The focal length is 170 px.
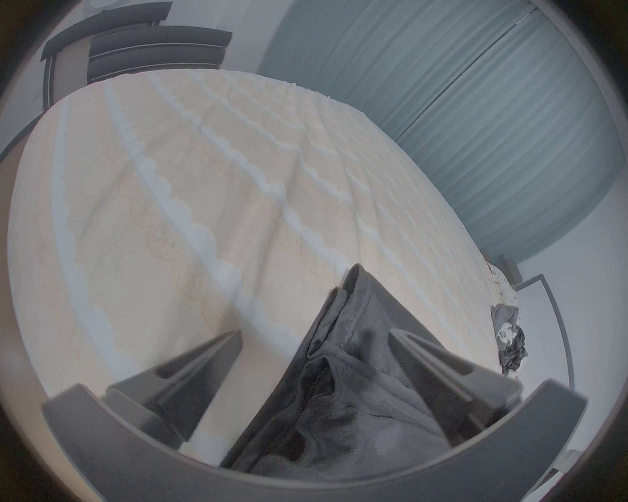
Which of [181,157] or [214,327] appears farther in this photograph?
[181,157]

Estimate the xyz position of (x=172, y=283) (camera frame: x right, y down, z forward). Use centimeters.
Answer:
(-7.5, 1.8, 7.5)

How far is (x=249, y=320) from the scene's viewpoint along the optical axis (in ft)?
0.298

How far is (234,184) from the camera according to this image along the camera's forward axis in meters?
0.126

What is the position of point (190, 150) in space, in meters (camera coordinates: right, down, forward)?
(-0.108, -0.089, 0.118)

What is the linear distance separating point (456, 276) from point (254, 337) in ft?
1.452

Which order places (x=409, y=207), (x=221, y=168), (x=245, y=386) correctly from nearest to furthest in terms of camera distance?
(x=245, y=386) → (x=221, y=168) → (x=409, y=207)

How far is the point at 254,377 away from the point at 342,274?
0.334 ft

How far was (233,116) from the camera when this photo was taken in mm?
174

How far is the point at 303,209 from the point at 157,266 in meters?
0.122

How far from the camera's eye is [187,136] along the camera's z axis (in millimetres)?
122

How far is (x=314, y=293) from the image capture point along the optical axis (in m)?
0.123

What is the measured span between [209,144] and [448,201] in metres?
1.707

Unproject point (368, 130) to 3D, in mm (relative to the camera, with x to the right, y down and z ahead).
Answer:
(232, -499, 596)

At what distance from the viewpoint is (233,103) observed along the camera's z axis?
0.632ft

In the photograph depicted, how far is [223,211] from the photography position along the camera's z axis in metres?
0.111

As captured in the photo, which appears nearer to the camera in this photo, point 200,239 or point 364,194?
point 200,239

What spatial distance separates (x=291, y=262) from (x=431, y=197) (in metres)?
0.721

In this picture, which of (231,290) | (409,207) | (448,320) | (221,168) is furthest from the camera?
(409,207)

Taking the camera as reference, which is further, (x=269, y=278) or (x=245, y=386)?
(x=269, y=278)

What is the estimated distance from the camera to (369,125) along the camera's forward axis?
709 millimetres

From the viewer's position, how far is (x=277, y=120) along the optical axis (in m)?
0.224

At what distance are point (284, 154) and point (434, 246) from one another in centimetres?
34.1
